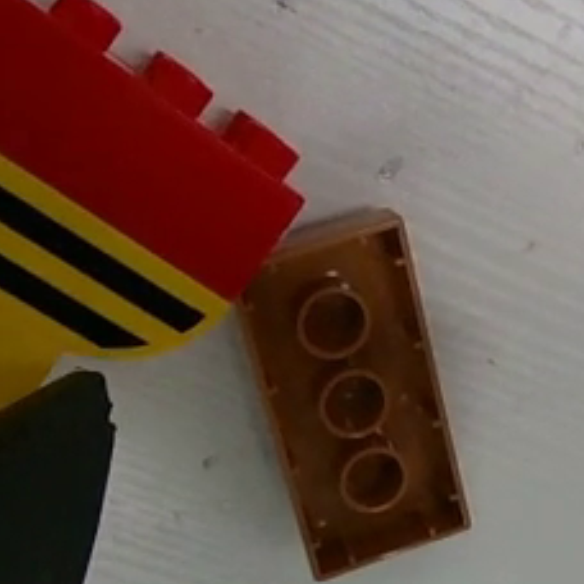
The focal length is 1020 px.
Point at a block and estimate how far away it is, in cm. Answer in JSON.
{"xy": [334, 324], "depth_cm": 18.0}
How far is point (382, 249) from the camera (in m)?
0.179
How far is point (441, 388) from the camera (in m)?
0.200
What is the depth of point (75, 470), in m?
0.133
